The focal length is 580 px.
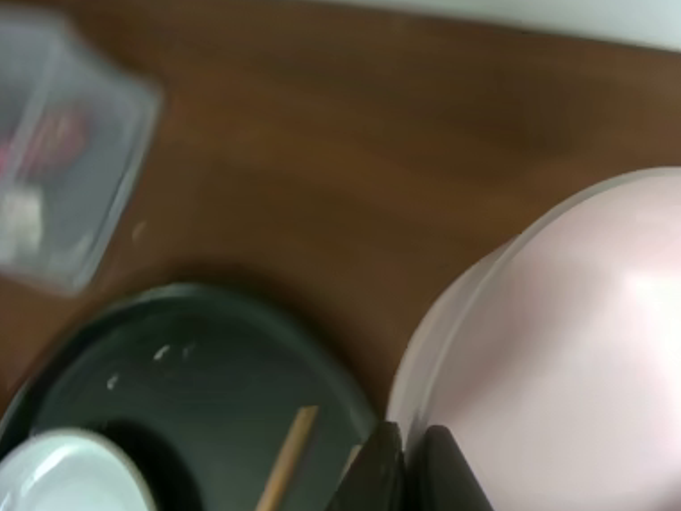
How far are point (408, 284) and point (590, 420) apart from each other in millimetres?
259

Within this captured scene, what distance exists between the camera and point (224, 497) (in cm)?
40.5

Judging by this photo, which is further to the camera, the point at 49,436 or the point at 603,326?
the point at 49,436

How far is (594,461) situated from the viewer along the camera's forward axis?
12.8 centimetres

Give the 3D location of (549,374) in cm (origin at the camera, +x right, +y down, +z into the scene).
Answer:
(4.8, 2.7, 12.8)

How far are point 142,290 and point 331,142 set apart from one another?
0.631ft

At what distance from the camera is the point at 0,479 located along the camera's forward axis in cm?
47.0

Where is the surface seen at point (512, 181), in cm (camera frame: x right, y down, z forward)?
(11.3, -4.9, 37.1)

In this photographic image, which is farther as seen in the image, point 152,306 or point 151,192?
point 151,192

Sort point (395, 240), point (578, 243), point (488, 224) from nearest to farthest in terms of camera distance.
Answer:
point (578, 243), point (488, 224), point (395, 240)

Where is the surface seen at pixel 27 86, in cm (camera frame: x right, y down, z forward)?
(-27.6, -15.1, 54.0)

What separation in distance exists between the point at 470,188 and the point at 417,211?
40mm

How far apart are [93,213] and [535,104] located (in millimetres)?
356

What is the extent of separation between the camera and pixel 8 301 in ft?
1.77

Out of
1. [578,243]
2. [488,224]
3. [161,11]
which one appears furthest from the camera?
[161,11]

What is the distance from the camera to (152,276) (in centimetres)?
48.0

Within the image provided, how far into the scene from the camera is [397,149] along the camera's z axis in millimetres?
413

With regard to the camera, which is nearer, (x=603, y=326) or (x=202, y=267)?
(x=603, y=326)

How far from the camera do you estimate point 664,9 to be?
1.031 ft

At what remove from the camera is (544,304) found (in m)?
0.13

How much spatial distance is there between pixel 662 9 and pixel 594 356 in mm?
282

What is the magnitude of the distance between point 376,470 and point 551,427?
2.70 inches

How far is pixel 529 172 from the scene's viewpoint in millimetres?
367
